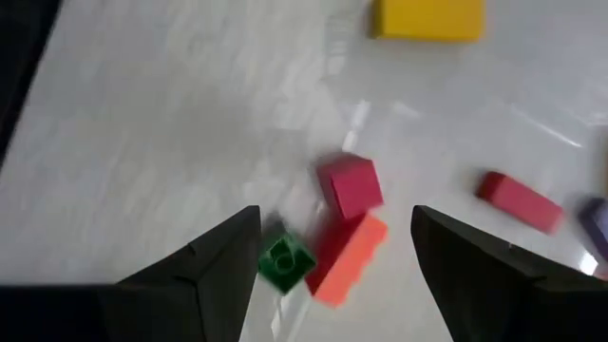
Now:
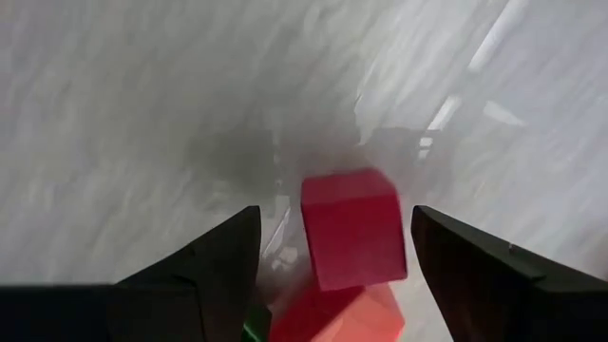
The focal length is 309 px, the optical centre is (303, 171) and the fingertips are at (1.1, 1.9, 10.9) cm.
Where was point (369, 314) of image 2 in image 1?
[369, 226]
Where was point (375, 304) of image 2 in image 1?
[372, 220]
